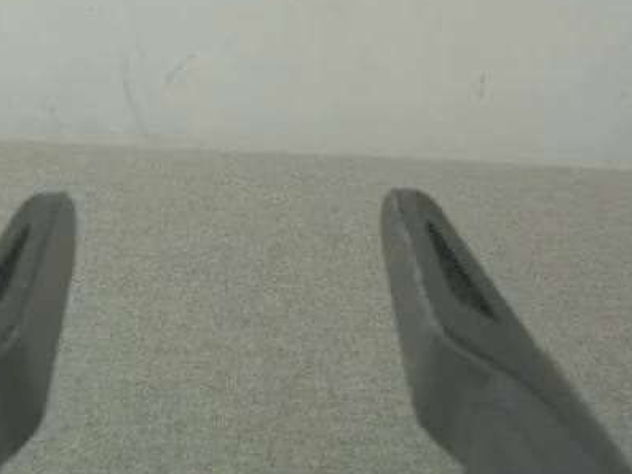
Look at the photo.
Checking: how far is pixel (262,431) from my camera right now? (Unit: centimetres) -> around 26.8 cm
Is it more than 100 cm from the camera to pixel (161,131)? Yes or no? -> no
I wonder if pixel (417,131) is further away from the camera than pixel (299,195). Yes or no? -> yes
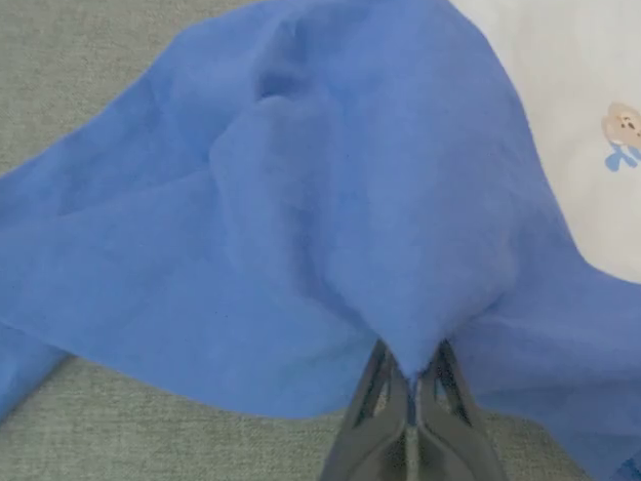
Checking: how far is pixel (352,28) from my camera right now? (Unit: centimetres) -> around 15.0 cm
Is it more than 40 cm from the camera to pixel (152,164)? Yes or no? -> no
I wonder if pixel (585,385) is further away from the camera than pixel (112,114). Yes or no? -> no
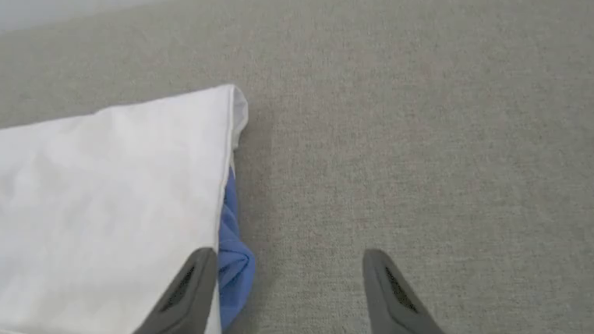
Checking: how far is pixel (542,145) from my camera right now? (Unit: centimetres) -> around 21.2 cm
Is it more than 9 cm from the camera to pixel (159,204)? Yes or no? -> yes
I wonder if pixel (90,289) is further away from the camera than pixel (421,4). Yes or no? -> no
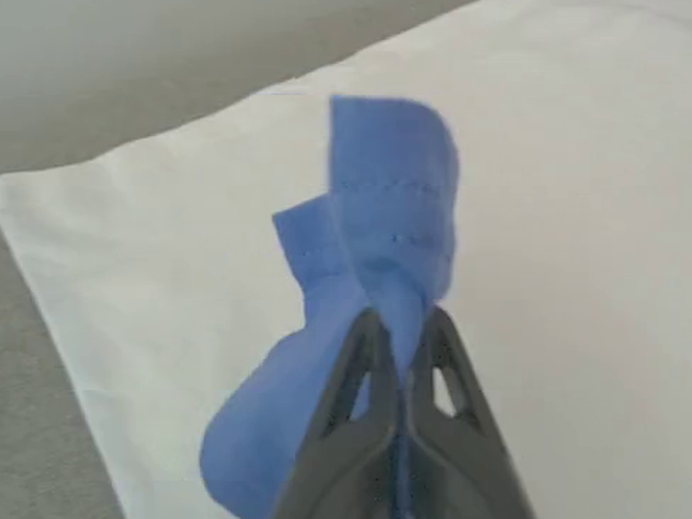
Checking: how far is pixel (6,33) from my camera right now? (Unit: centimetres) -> around 42.2 cm
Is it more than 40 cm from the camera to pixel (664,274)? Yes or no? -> no
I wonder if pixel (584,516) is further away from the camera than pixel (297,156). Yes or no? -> no
